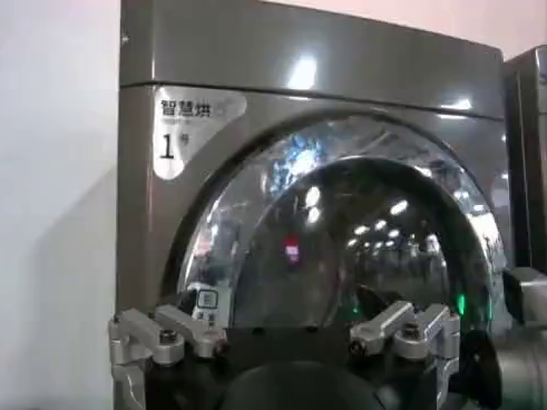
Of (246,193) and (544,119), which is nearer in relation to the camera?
(246,193)

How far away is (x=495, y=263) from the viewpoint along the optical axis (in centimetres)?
60.0

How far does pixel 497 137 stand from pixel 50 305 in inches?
46.06

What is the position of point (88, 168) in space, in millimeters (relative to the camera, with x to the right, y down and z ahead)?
(-553, -108, 1082)

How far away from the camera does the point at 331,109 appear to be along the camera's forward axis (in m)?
0.530

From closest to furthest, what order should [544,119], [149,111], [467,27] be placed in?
[149,111], [544,119], [467,27]

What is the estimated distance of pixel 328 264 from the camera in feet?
1.837

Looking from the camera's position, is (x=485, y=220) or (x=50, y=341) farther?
(x=50, y=341)

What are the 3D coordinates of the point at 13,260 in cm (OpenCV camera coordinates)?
(-72.6, 15.4, 100.0)

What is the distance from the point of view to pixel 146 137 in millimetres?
460

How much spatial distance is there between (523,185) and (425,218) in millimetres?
283

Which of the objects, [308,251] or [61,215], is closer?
[308,251]

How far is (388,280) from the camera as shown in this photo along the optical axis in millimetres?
584

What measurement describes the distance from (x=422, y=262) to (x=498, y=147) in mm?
252

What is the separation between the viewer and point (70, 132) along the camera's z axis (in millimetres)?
1069

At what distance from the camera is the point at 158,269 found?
1.492 feet

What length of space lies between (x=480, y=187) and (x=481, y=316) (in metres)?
0.213

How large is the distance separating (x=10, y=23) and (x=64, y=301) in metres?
0.808

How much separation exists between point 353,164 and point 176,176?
0.833 feet

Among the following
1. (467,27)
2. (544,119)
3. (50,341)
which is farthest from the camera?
(467,27)

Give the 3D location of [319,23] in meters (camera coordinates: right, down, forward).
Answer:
(0.066, -0.262, 0.536)

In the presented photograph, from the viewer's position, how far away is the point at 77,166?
1071 mm

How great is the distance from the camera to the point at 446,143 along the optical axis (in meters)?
0.603
